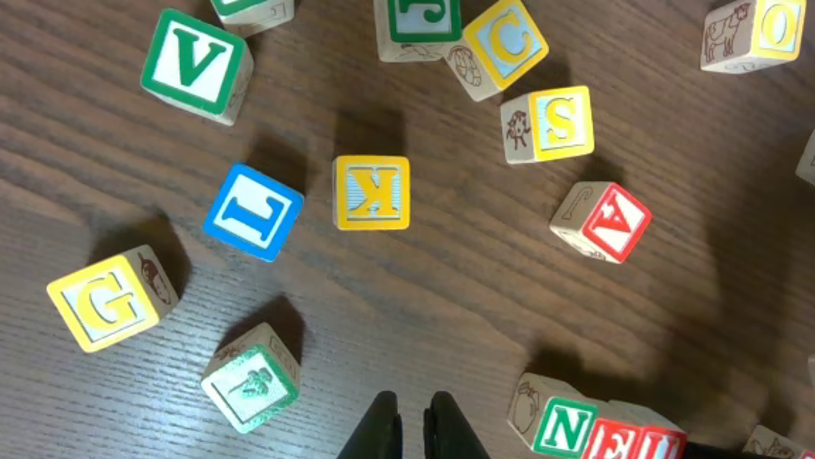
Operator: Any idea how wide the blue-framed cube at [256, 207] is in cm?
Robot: About 3.0 cm.
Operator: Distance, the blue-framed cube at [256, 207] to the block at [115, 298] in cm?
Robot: About 6.3 cm.
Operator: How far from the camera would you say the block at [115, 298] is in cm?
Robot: About 17.2 cm.
